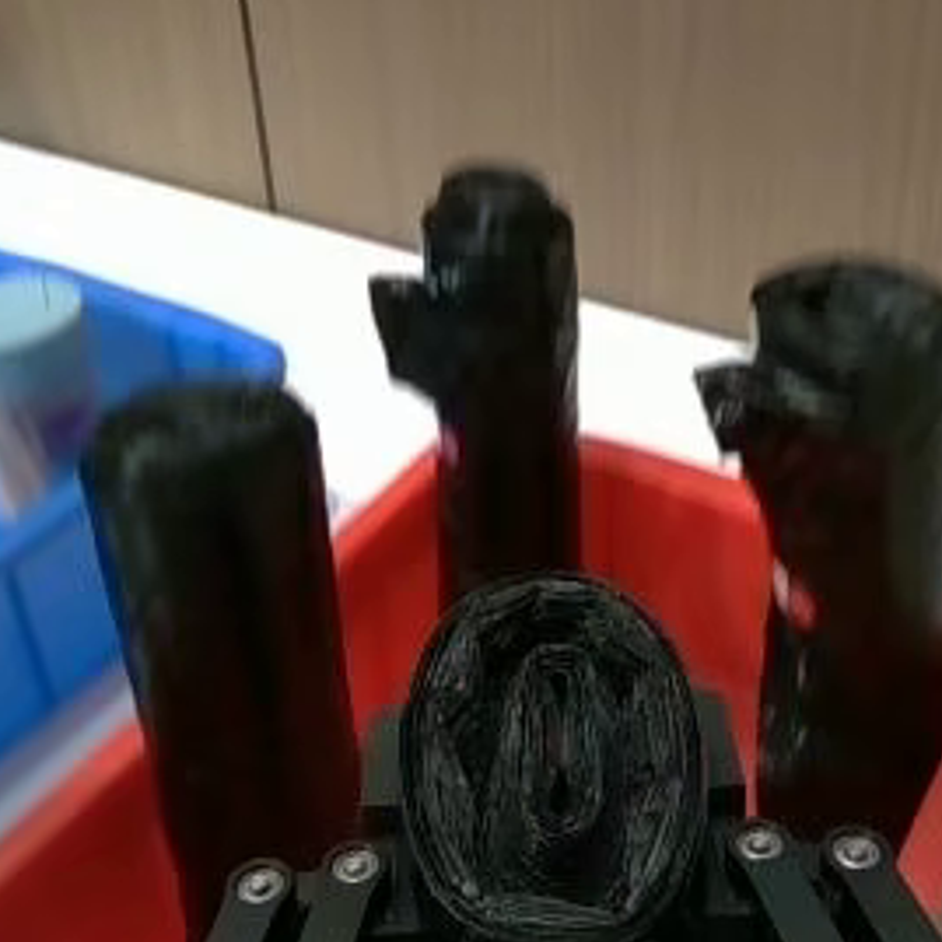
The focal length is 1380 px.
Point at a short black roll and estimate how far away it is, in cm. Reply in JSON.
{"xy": [208, 488], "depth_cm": 25.3}
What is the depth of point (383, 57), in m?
0.637
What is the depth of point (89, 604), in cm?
42.0
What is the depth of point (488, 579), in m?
0.392
